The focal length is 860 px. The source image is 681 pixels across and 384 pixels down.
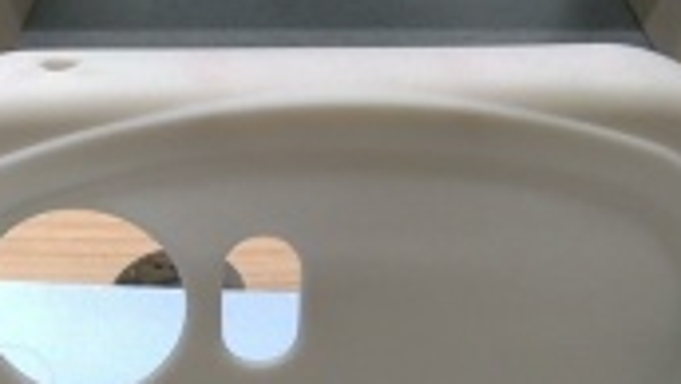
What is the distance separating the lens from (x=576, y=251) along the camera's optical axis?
76 mm

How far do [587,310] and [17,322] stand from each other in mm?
231

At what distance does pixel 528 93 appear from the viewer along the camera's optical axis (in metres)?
0.07

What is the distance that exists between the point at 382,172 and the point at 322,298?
0.01 m

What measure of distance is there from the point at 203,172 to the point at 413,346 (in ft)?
0.09

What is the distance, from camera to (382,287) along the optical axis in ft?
0.25

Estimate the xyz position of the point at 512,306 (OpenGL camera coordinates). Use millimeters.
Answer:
(15, -10, -78)

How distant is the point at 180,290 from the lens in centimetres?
28.3

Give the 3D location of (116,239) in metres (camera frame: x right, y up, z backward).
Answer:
(-0.081, -0.017, -0.304)

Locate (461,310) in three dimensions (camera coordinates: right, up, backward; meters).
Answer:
(0.010, -0.010, -0.077)

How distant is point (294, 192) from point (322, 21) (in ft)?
5.15

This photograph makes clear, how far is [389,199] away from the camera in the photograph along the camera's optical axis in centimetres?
7.1

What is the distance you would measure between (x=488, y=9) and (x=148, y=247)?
1.44m

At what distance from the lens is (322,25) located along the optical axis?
159.1 cm

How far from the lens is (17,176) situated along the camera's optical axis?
0.212 feet

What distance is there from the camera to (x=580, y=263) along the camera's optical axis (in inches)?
3.02

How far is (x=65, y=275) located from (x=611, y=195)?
248mm

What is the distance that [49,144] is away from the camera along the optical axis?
0.06 m
